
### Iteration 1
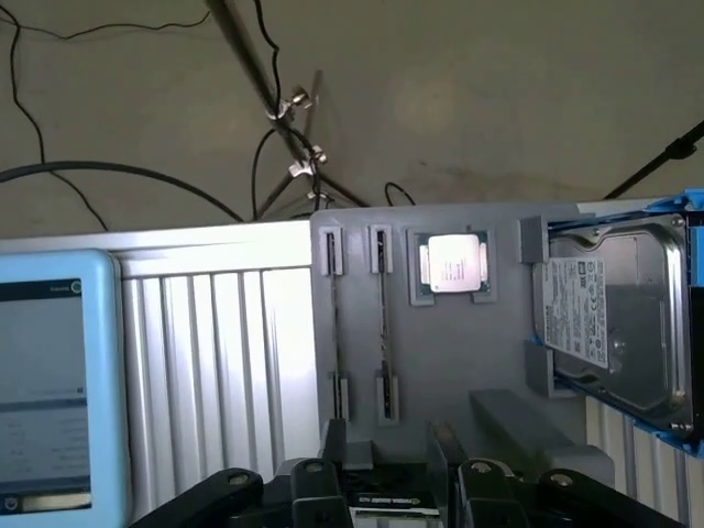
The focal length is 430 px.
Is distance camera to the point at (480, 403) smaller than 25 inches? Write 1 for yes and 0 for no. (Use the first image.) 1
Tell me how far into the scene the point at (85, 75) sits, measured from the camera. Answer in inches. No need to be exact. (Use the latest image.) Along the camera's viewing axis, the point at (85, 75) is 47 inches out.

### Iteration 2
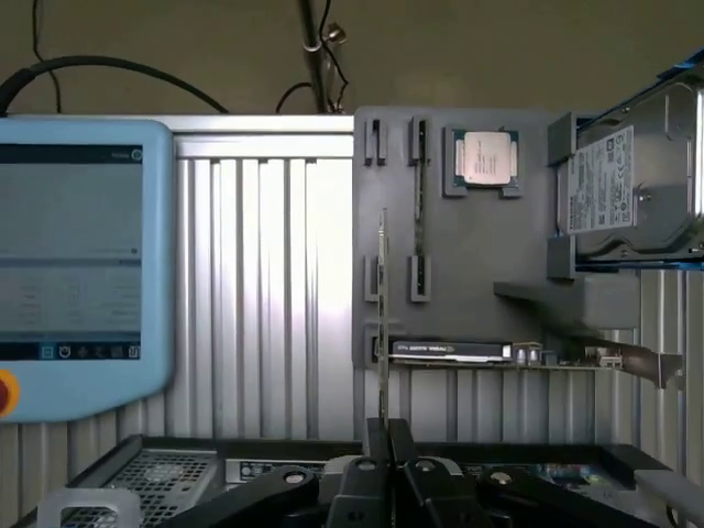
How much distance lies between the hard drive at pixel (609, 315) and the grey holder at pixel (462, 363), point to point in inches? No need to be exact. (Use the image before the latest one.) From the hard drive at pixel (609, 315) to the grey holder at pixel (462, 363) it is 5 inches.
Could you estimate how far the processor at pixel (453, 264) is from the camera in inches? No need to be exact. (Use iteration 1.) From the lens, the processor at pixel (453, 264) is about 13 inches away.
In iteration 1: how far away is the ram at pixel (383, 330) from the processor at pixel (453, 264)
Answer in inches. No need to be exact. The ram at pixel (383, 330) lies at a distance from the processor at pixel (453, 264) of about 3 inches.
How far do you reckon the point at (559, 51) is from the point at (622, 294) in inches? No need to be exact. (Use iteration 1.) The estimated distance from the point at (622, 294) to the point at (559, 51) is 49 inches.
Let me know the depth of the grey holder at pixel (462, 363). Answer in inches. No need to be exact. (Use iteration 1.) The distance from the camera to the grey holder at pixel (462, 363) is 13 inches.
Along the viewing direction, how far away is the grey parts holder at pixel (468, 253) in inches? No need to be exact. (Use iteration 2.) The depth at the grey parts holder at pixel (468, 253) is 14 inches.
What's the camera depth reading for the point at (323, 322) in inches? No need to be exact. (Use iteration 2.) The distance from the camera to the point at (323, 322) is 14 inches.
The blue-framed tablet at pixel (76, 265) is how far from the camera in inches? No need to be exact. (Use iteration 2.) The z-distance from the camera to the blue-framed tablet at pixel (76, 265) is 13 inches.
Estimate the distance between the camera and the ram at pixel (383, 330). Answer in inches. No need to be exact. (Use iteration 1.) The ram at pixel (383, 330) sits 13 inches from the camera.
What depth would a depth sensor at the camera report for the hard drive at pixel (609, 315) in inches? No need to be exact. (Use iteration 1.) Judging by eye, the hard drive at pixel (609, 315) is 9 inches from the camera.
